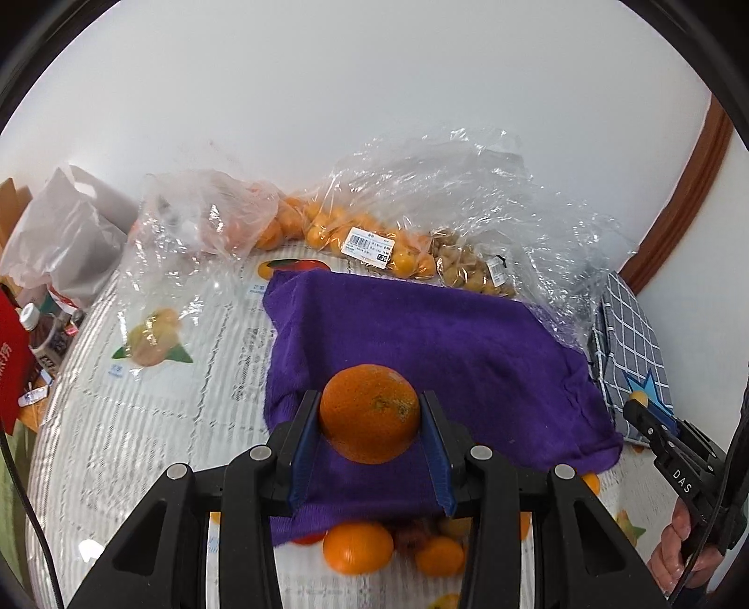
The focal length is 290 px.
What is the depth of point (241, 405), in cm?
20.0
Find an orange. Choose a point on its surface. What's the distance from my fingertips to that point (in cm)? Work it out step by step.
Where the fingertips would meet: at (370, 399), depth ≈ 13.1 cm
Orange: at (370, 417), depth ≈ 9.8 cm
Ahead = object depth − fingertip depth = 9.8 − 13.1 = -3.3 cm
Right of the fingertips ≈ 0.0 cm
Down from the fingertips ≈ -0.2 cm
Distance = √(ahead² + right² + down²) = √((-3.3)² + 0.0² + (-0.2)²) = 3.3 cm
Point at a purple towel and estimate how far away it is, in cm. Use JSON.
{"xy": [524, 394], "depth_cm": 26.3}
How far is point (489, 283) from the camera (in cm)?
34.6
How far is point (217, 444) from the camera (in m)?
0.174
